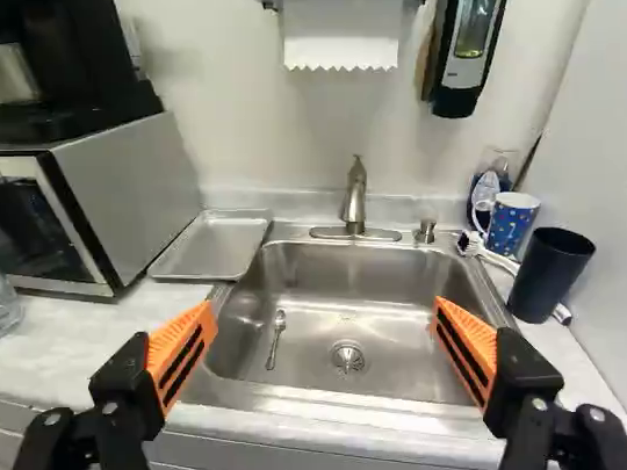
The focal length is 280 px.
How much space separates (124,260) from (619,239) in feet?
2.92

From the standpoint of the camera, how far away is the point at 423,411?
1.266 feet

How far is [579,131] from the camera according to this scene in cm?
50.7

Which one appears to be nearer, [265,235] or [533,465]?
[533,465]

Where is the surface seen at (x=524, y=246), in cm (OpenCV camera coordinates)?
(51.0, 2.8, 64.8)

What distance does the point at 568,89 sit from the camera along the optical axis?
54.4 cm

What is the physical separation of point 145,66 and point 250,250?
0.53 metres

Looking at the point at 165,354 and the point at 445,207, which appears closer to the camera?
the point at 165,354

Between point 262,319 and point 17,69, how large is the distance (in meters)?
0.73

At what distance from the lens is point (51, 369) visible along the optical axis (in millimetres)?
469

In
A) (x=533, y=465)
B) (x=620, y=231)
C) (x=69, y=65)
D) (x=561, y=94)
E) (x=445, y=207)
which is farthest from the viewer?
(x=445, y=207)

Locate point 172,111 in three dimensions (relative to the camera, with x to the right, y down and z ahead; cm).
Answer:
(-36.2, -31.6, 72.9)

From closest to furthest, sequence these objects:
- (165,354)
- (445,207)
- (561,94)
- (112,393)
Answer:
(112,393) < (165,354) < (561,94) < (445,207)

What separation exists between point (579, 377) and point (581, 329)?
0.309 ft

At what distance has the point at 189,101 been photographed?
744 mm

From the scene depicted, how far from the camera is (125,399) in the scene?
10.7 centimetres

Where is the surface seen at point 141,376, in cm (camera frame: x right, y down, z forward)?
(-6.9, 5.7, 11.1)

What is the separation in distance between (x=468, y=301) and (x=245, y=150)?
27.50 inches

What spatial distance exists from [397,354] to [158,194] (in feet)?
2.35

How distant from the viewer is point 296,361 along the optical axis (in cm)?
69.6

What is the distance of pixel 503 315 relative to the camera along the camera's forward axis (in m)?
0.52

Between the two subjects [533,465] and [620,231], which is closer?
[533,465]

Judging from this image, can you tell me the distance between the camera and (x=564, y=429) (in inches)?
3.72
